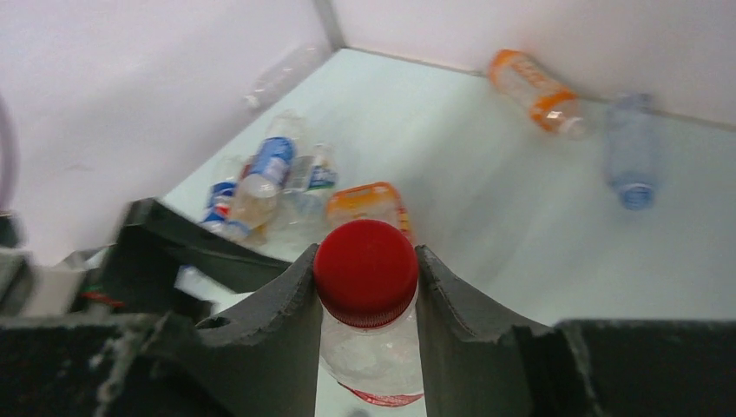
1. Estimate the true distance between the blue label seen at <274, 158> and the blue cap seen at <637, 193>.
Just about 0.456 m.
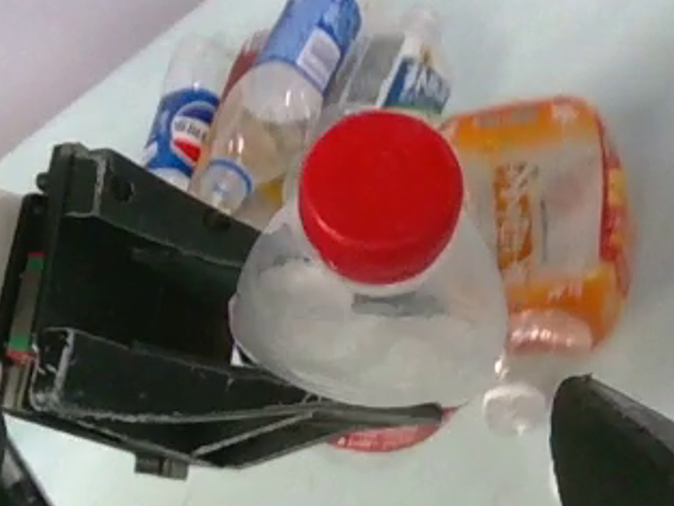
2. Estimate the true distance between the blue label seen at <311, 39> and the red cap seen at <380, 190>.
Just about 0.426 m.
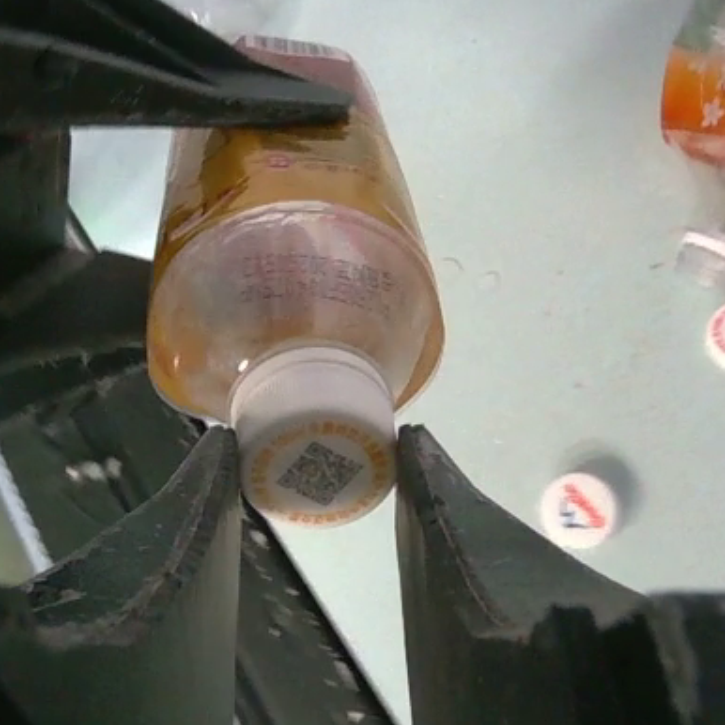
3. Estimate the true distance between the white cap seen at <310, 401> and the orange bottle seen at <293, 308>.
Just about 0.029 m.
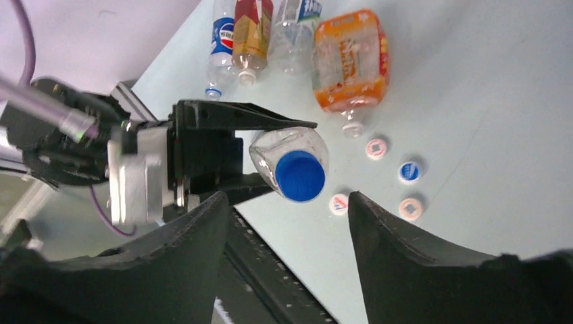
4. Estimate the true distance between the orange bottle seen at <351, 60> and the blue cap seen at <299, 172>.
Just about 0.329 m.
